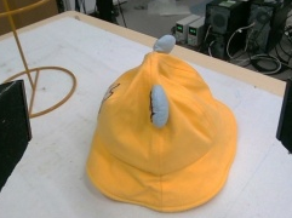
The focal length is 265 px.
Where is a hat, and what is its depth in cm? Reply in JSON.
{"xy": [163, 132], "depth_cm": 27.6}
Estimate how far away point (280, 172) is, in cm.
30.8
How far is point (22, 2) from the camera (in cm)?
208.6
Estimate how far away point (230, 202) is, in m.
0.284
